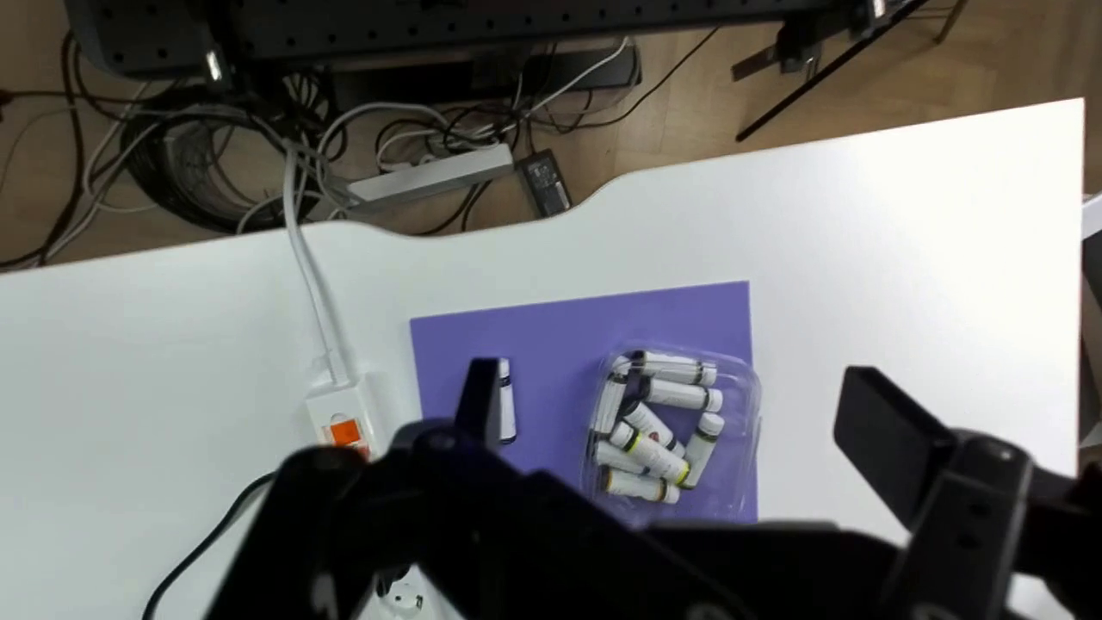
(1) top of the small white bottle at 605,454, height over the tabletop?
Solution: 29mm
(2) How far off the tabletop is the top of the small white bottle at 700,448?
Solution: 35mm
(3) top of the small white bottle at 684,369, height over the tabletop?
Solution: 27mm
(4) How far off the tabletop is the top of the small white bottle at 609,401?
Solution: 28mm
